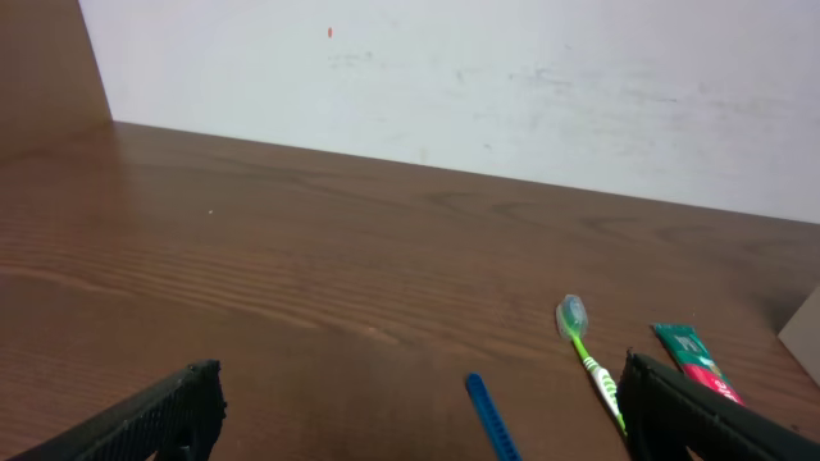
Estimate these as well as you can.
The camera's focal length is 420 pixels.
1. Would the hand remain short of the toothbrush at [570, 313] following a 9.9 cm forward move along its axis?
Yes.
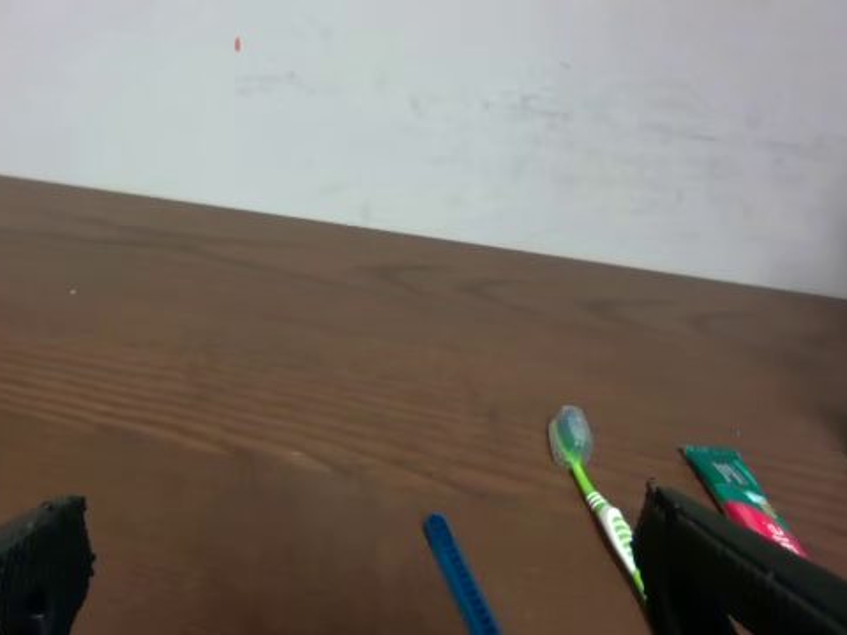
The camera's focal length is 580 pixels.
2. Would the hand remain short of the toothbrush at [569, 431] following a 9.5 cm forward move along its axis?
Yes.
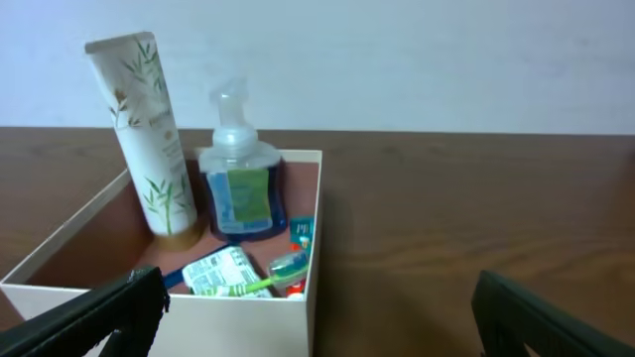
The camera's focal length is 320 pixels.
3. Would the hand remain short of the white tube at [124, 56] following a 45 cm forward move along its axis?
No.
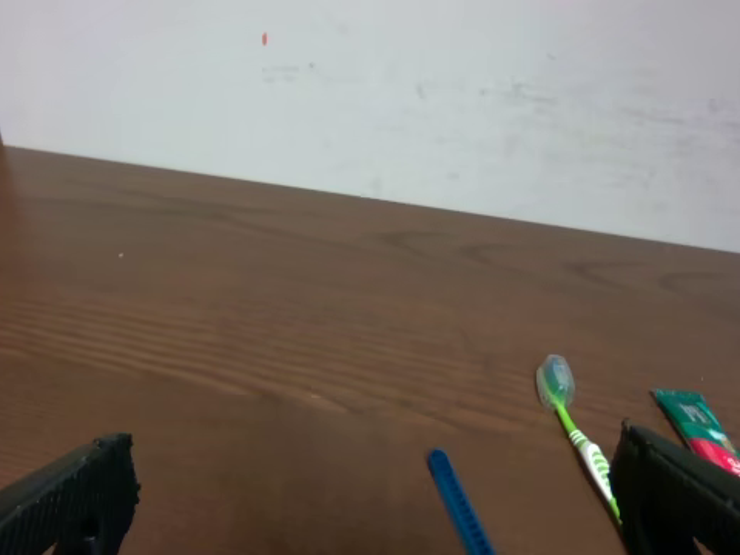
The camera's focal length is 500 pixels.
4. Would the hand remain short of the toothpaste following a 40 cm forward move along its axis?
No.
